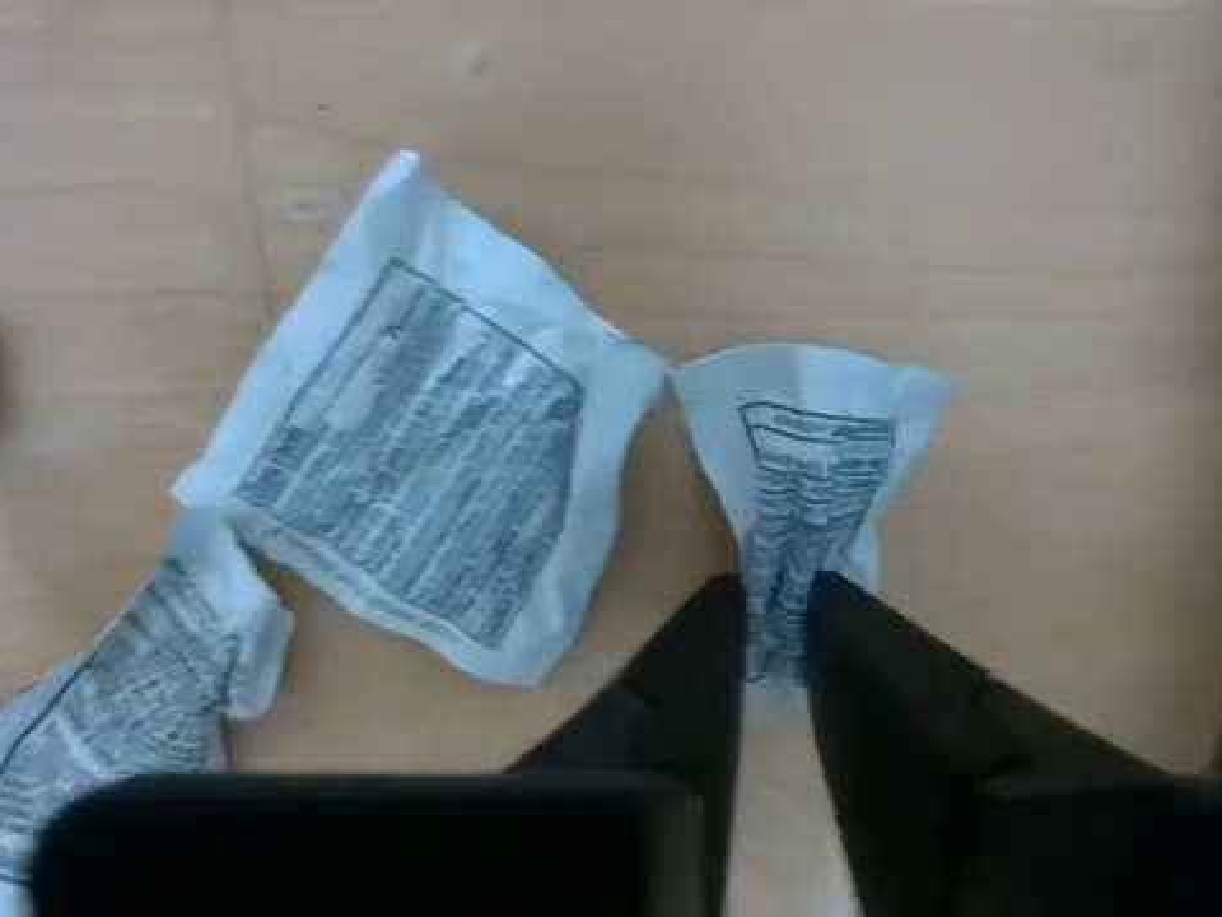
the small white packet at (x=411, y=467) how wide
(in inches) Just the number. 1.8
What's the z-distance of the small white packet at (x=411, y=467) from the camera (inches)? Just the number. 3.8
